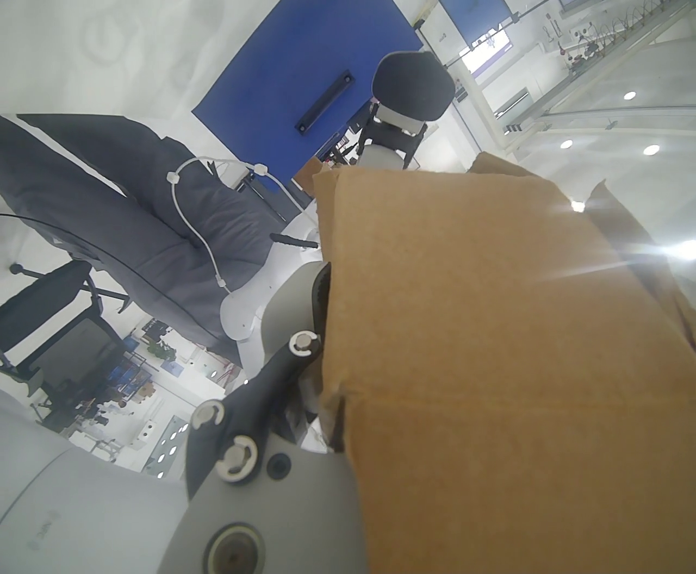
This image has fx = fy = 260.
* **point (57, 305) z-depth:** 0.972m
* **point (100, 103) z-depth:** 0.262m
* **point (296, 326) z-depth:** 0.102m
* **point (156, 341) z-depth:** 5.056m
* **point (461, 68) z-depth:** 4.627m
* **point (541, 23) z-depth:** 4.074m
